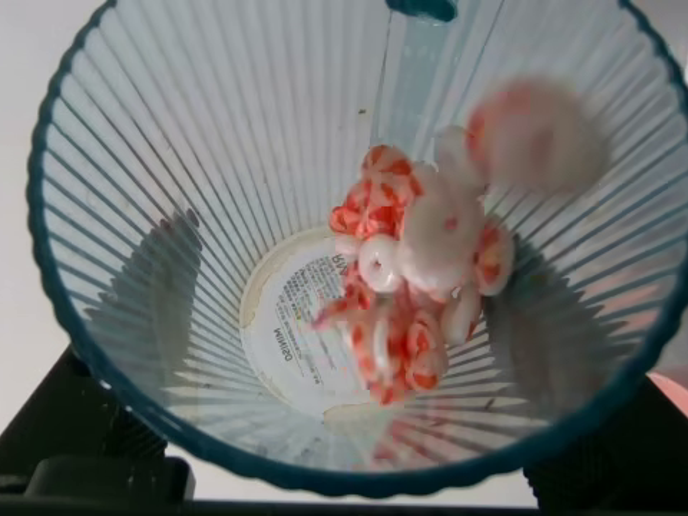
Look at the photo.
<question>Can you tell me whether the spot at pixel [2, 350] or the spot at pixel [6, 111] is closer to the camera?</question>
<answer>The spot at pixel [6, 111].</answer>
<question>Which is the more faraway one, the spot at pixel [9, 383] or the spot at pixel [685, 389]?</question>
<answer>The spot at pixel [9, 383].</answer>
<question>Kindly provide the distance between the spot at pixel [6, 111] and the spot at pixel [685, 389].</question>
<answer>About 449 millimetres.</answer>
<question>Where along the depth axis is the spot at pixel [682, 393], counting from the camera?</question>
<answer>About 286 millimetres.</answer>
